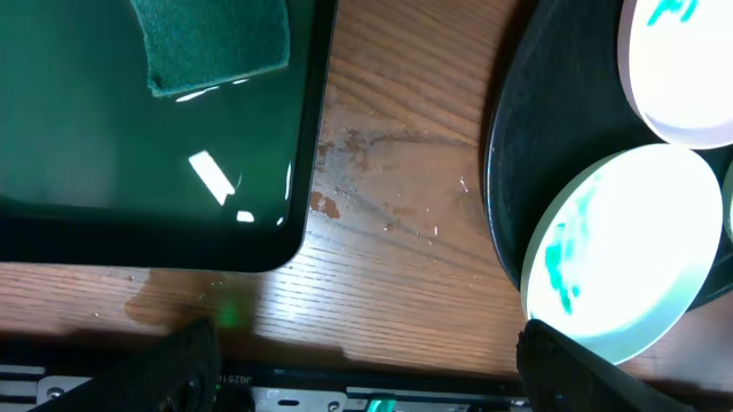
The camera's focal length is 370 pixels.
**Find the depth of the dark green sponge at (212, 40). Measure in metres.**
I'd estimate 0.164 m.

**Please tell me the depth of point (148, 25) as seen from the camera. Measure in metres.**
Maybe 0.159 m.

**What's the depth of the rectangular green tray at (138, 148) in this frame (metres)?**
0.201 m from the camera.

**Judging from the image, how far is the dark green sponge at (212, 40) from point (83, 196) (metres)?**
It's about 0.119 m.

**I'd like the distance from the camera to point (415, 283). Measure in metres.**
Around 0.285 m.

